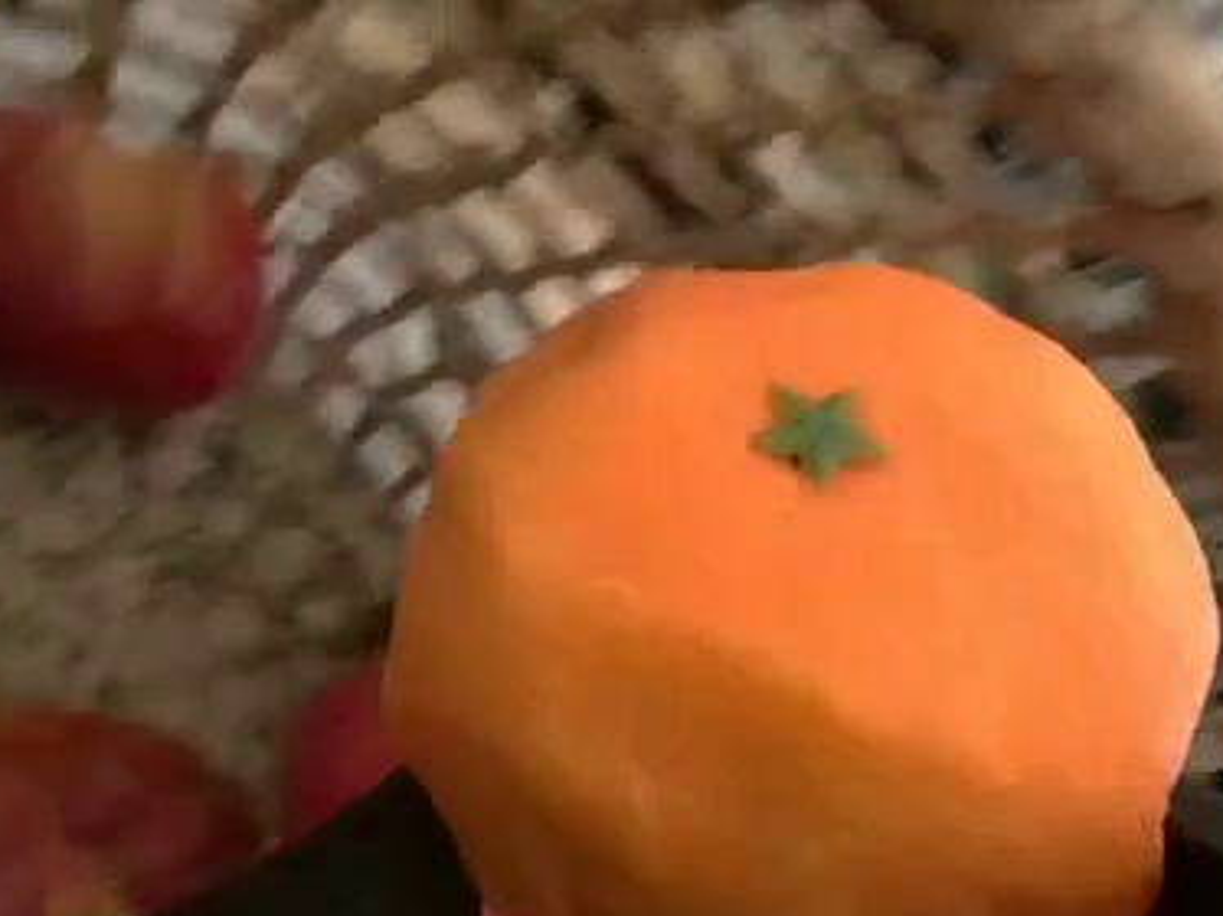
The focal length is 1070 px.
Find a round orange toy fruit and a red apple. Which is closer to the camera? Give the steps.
Round orange toy fruit: pixel (806, 652), depth ≈ 7.5 cm
Red apple: pixel (99, 240), depth ≈ 18.9 cm
Depths: 7.5 < 18.9
Answer: round orange toy fruit
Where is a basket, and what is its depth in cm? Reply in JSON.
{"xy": [508, 148], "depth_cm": 20.5}
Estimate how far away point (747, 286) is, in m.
0.09
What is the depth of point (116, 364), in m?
0.20
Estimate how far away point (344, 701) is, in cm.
17.8
